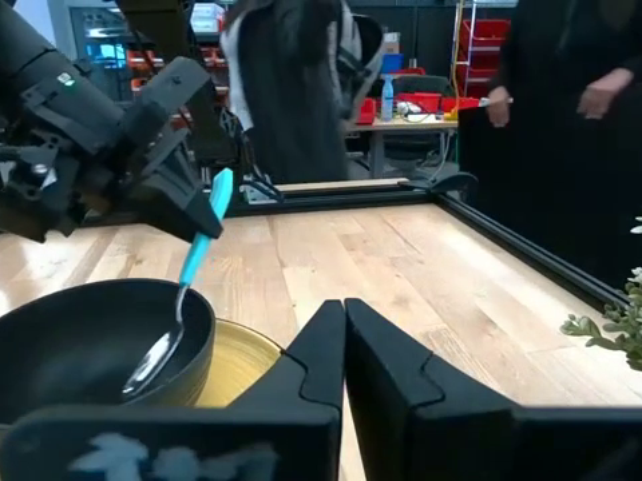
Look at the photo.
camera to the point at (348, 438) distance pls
Roughly 12 in.
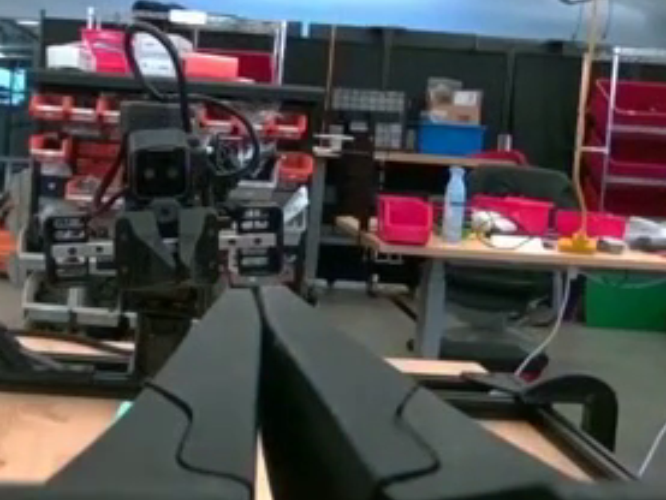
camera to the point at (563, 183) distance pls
Roughly 124 in.
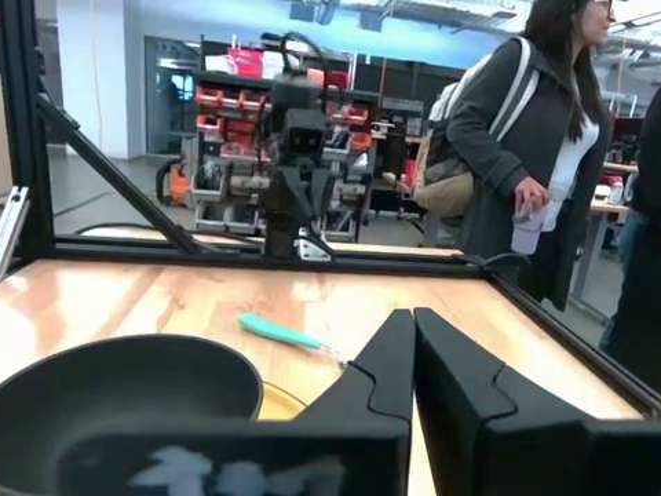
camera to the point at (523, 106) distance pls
Roughly 42 in.
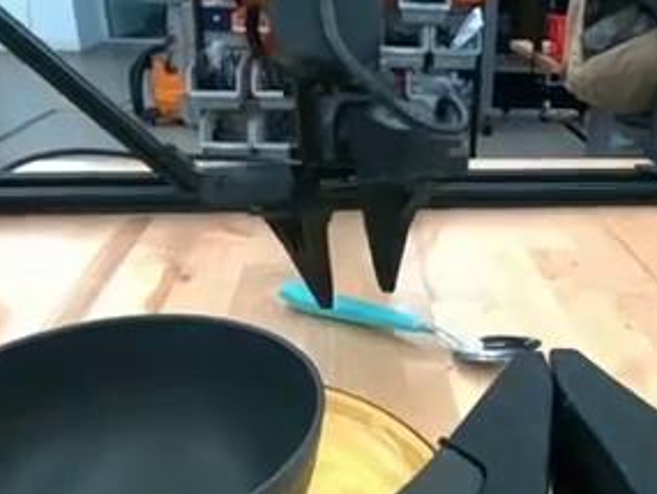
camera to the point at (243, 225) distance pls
Roughly 27 in.
